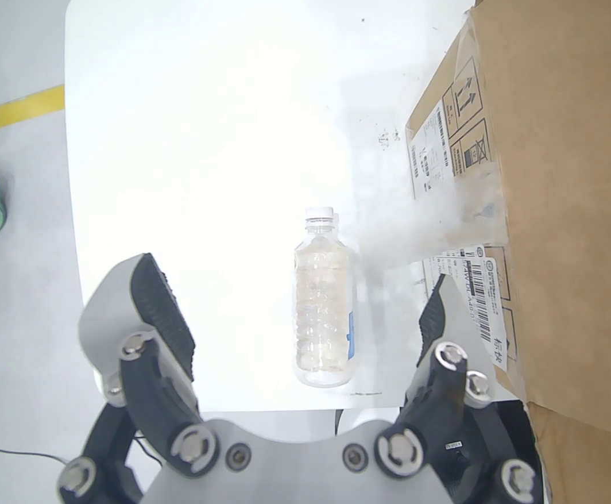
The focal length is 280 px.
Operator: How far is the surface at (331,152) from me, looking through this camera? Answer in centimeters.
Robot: 31.8 centimeters
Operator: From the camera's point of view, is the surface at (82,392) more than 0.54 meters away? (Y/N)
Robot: Y
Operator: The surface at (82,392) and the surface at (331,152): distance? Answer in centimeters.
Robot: 134.2 centimeters
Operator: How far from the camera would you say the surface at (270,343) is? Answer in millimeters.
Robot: 328 millimeters
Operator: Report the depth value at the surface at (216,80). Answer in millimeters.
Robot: 326 millimeters
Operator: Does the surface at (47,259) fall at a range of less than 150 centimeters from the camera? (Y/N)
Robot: Y
